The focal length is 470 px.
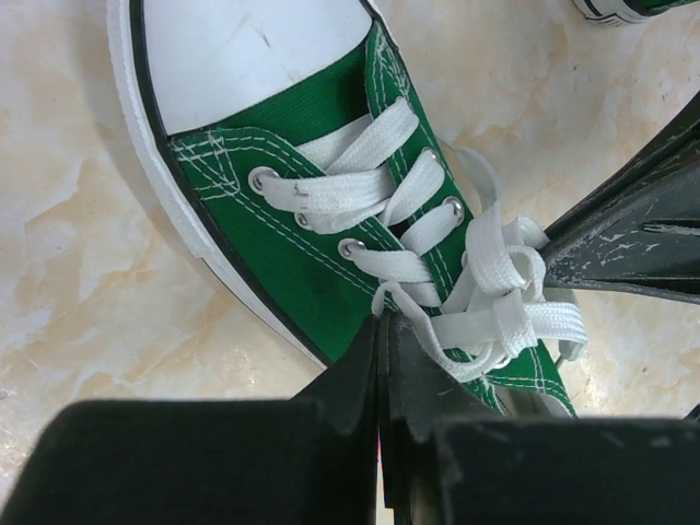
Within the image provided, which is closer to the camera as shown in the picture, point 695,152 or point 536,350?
point 695,152

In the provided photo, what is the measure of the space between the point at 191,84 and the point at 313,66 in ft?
0.11

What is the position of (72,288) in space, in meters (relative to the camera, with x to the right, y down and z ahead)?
(-0.090, 0.008, 0.161)

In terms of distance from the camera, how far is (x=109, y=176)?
0.16 metres

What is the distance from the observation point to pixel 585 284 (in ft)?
0.51

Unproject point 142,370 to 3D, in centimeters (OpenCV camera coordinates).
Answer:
(-7.3, 3.8, 17.3)

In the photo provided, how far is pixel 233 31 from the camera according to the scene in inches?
4.98

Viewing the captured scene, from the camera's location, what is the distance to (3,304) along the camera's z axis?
0.15 metres

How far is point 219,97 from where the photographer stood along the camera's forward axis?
0.429ft

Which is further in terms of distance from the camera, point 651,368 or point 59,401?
point 651,368

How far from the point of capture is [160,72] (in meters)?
0.13

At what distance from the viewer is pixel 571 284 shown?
15.5 centimetres

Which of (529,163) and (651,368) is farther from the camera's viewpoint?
(651,368)

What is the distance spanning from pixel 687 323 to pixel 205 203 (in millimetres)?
319

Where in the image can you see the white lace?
[486, 295]

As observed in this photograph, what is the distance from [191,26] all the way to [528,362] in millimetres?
144

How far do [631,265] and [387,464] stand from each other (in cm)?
11.3

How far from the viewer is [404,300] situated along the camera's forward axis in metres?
0.14
